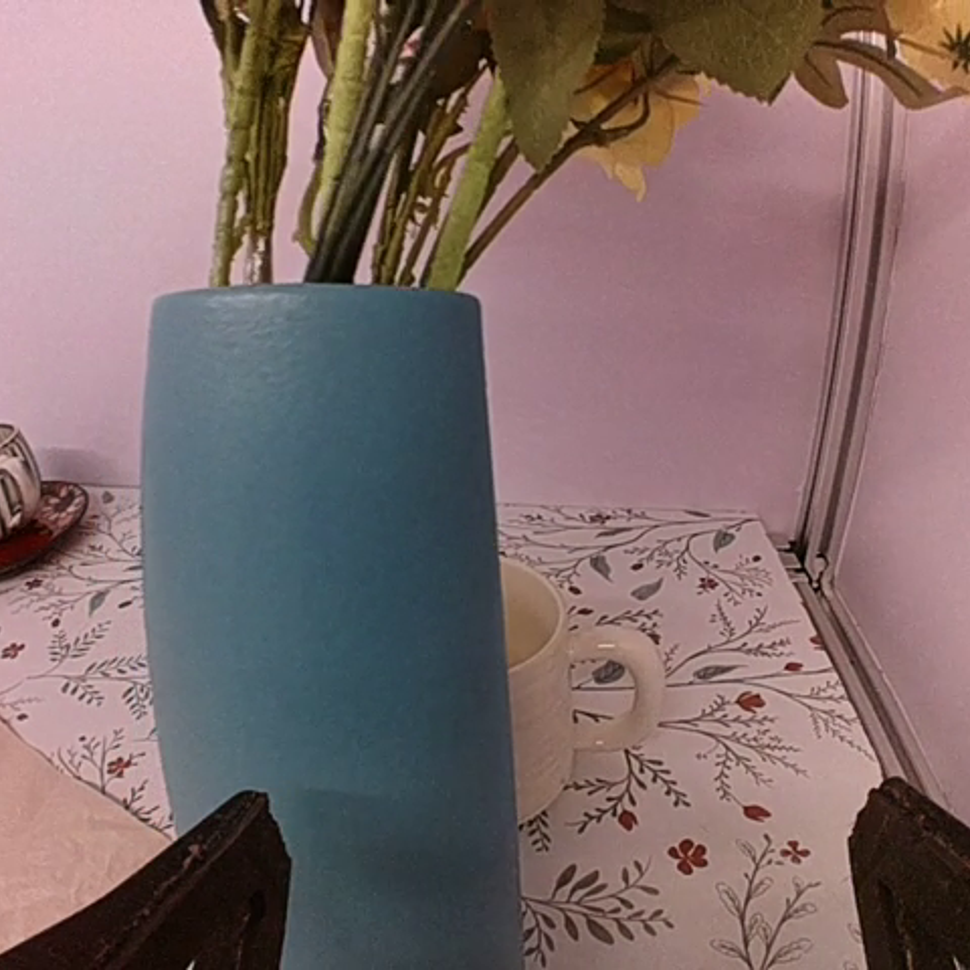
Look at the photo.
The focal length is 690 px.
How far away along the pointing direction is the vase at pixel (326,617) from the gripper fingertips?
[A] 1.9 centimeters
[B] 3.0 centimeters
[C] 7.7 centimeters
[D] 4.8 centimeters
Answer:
B
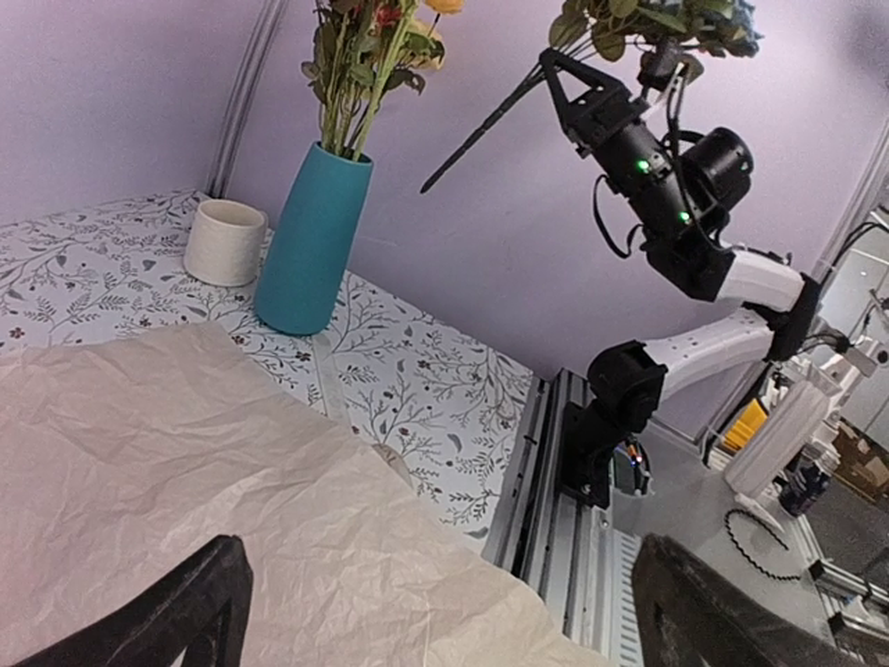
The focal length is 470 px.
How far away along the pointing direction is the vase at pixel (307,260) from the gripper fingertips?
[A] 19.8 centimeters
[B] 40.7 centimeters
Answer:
B
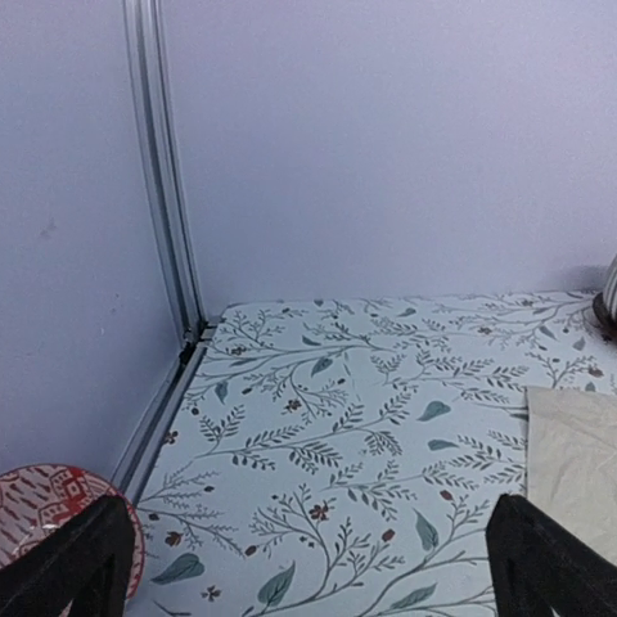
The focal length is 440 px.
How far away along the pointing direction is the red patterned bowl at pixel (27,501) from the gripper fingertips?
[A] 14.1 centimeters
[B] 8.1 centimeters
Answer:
B
